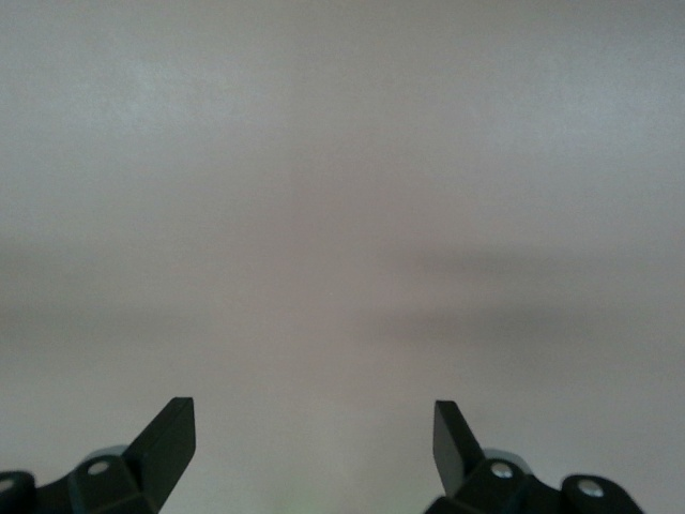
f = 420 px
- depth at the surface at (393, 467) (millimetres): 585
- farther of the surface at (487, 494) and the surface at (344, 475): surface at (344, 475)
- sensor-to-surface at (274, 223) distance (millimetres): 500
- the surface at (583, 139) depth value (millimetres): 487
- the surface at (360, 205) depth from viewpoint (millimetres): 498
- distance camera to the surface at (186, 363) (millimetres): 540
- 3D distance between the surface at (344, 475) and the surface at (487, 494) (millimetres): 554
